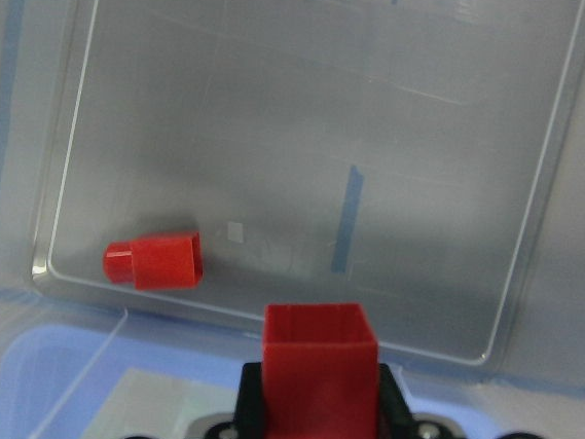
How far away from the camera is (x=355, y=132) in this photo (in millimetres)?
316

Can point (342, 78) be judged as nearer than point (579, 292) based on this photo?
Yes

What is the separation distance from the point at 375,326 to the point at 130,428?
0.609 ft

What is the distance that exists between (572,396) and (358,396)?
0.941ft

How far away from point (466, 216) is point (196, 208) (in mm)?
182

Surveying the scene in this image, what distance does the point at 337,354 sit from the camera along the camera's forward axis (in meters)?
0.135

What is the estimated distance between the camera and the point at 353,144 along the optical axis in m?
0.317

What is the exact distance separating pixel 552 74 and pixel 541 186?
7.5cm

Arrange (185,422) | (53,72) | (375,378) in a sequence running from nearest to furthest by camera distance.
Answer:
1. (375,378)
2. (53,72)
3. (185,422)

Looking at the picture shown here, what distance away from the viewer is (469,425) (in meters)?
0.335

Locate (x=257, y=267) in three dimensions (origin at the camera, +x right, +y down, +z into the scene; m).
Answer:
(-0.024, 0.033, 0.323)

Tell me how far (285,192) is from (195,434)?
19.2 centimetres

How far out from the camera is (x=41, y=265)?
1.037ft

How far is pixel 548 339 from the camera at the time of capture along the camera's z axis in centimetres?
33.8

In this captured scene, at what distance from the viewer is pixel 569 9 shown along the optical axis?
0.314 m

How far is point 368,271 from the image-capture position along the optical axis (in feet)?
1.073

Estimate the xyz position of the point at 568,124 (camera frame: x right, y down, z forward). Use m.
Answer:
(0.185, -0.064, 0.322)

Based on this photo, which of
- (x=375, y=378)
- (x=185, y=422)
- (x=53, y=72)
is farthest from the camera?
(x=185, y=422)

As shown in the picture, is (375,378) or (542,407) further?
(542,407)

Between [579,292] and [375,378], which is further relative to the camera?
[579,292]

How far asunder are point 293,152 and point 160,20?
0.394ft

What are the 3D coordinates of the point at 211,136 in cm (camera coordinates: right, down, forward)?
(-5.4, -5.5, 31.2)

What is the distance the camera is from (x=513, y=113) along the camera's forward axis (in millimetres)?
320
